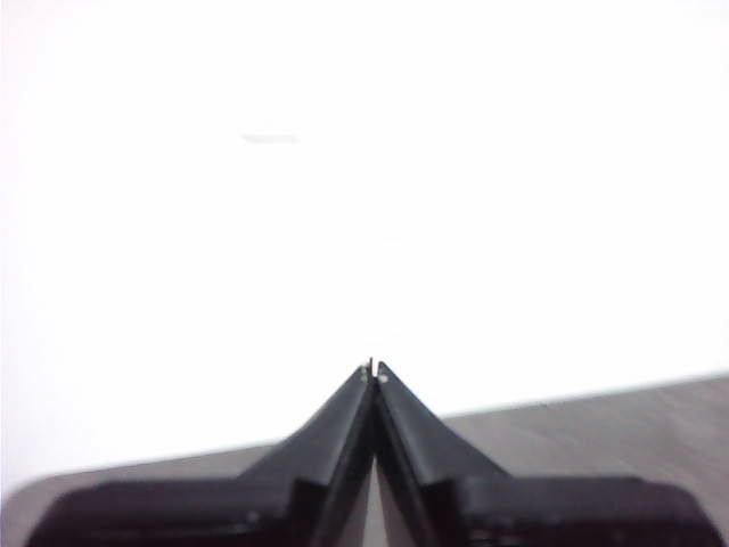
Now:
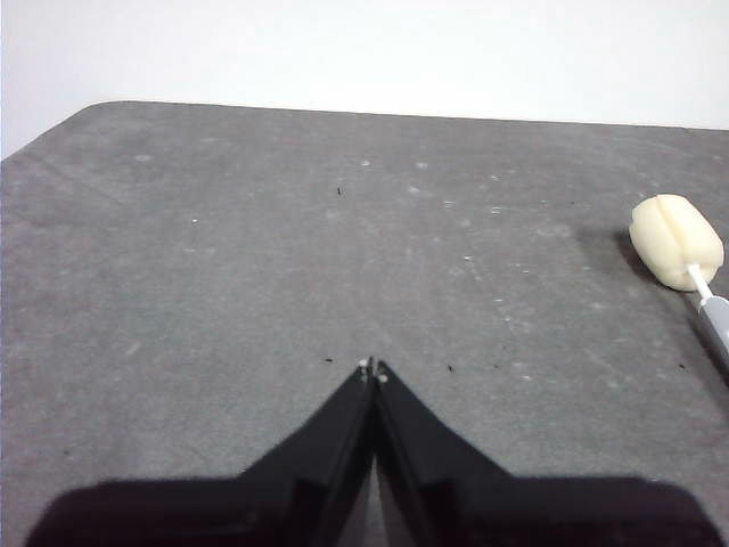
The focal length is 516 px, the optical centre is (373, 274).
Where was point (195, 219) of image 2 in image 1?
out of view
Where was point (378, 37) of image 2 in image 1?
[266, 382]
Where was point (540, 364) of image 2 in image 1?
out of view
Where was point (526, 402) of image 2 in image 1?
out of view
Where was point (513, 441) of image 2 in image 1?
out of view
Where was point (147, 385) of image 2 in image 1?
out of view
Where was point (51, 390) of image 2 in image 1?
out of view
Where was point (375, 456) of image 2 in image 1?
on the gripper
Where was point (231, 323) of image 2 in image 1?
out of view
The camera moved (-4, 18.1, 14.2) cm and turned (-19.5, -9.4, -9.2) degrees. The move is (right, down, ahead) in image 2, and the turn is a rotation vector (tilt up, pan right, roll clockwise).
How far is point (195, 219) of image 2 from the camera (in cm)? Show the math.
In image 1: out of view, so can't triangulate
Depth ≈ 43.9 cm
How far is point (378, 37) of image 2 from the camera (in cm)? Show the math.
In image 1: (266, 382)
Lens distortion: small
With the camera's turn undone = (266, 382) rotated by (19.5, 9.4, 9.2) degrees = (352, 193)
Parallax in y = 193 - 37 = 156 px
Pixels from centre = 193 - 274 = -81 px
Depth = (focal length × move down - pixels from centre × move ahead) / parallax = (516 × 18.1 - (-81) × 14.2) / 156 = (9339.6 - (-1150.2)) / 156 = 10489.8 / 156 = 67.2 cm
